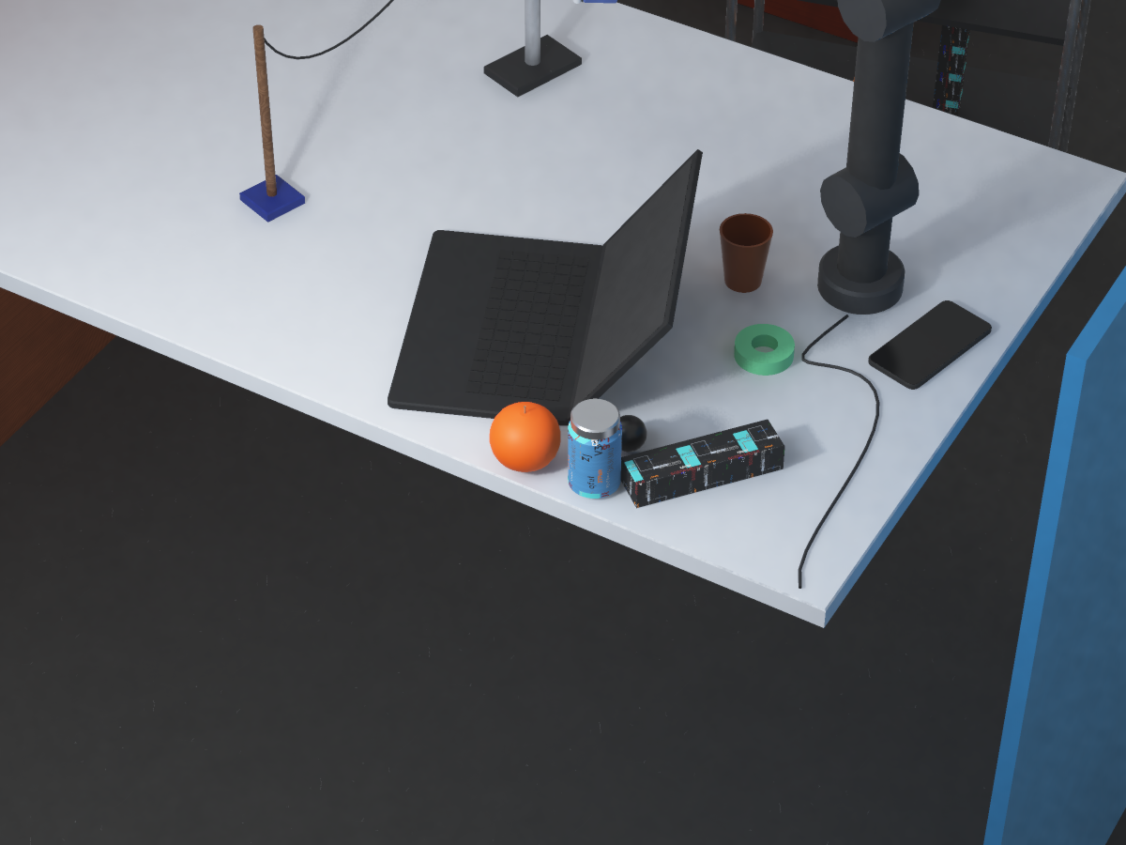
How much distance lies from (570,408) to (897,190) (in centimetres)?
47.0

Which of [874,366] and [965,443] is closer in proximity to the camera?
[874,366]

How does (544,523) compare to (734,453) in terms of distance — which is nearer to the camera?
(734,453)

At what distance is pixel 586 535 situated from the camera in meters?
4.305

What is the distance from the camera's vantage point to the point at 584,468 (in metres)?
3.192

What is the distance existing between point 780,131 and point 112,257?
0.887 m

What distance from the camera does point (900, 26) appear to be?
3.184m

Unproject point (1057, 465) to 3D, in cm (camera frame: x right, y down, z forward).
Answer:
(48.4, 4.2, 278.0)

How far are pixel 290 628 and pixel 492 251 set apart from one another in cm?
87.4

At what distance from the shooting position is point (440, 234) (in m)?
3.554

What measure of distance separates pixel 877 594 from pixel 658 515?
1081 mm

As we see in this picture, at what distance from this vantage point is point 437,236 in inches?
139.80

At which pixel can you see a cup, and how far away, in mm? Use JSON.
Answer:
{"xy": [744, 251], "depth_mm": 3436}

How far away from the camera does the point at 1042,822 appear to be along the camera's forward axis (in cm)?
337.3

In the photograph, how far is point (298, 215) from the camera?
3598 millimetres

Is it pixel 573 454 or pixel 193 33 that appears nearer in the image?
pixel 573 454

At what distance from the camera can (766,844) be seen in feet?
12.720

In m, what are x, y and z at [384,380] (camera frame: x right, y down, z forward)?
(-0.213, -0.050, 3.373)

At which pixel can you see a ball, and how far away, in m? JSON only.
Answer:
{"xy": [632, 433], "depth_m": 3.257}
